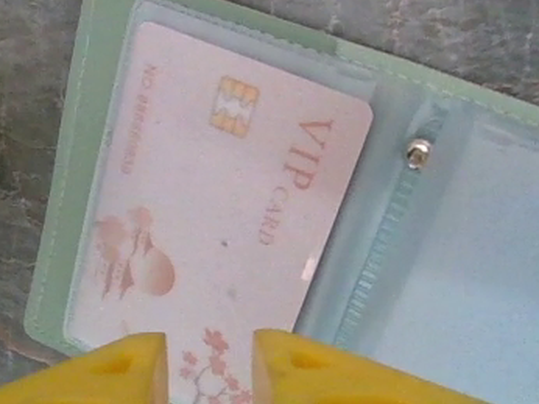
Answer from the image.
Horizontally, the card holder located at x=527, y=289 falls on this side of the gripper in the photo: right
In camera directions, the card holder located at x=527, y=289 must be moved to the pale pink credit card located at x=215, y=195 by 58 millimetres to the left, 15 millimetres up and 20 millimetres forward.
